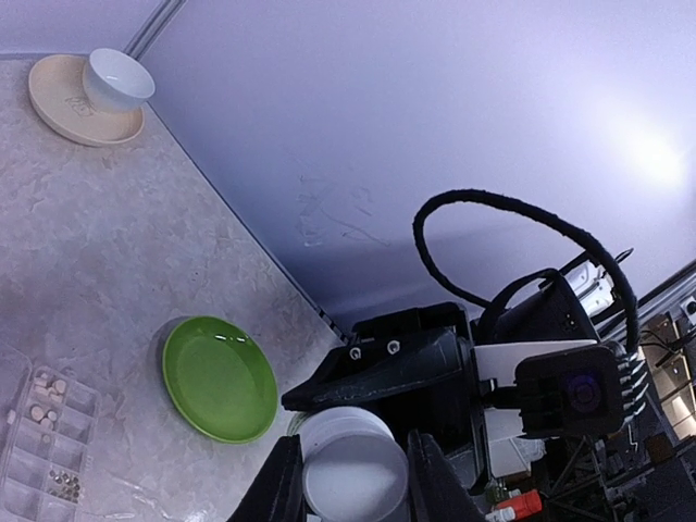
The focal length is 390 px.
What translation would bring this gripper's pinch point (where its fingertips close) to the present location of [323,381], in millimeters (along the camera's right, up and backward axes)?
(-11, 3, -54)

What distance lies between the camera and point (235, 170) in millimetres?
683

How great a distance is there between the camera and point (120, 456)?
26.0cm

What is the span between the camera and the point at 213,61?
616 mm

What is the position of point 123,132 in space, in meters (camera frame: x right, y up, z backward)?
(-0.335, 0.192, -0.481)

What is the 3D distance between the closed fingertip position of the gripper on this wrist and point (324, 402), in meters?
0.029

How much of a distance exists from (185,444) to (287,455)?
309 millimetres

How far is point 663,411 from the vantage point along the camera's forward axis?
290.7 centimetres

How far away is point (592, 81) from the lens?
0.490 meters

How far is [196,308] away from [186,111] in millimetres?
433

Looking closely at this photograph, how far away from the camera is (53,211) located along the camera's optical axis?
0.331m

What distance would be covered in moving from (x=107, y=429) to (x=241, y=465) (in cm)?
14.9

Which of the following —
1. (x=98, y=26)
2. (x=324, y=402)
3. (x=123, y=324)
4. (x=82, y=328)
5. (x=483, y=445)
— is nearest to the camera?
(x=324, y=402)

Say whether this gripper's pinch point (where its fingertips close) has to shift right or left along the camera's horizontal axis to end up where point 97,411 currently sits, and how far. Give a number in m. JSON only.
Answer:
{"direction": "left", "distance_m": 0.221}

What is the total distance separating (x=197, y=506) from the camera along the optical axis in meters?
0.286

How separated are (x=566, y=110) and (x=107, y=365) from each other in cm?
70.4

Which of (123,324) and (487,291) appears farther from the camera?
(487,291)

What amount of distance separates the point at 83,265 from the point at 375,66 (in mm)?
508

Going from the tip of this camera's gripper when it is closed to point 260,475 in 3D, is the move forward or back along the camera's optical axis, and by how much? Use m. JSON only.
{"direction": "back", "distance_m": 0.022}

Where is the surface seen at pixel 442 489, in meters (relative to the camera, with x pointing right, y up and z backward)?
(0.018, -0.045, -0.065)

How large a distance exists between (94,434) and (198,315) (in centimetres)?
18.5

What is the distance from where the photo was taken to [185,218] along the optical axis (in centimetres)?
51.4

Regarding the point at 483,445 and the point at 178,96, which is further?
the point at 178,96

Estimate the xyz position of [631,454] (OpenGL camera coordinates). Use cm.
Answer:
(267.8, -182.8, -263.3)

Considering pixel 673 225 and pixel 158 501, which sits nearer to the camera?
pixel 158 501

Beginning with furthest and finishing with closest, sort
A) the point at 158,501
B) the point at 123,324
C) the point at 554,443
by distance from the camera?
the point at 554,443 → the point at 123,324 → the point at 158,501

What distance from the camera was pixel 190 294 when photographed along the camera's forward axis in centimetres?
44.4
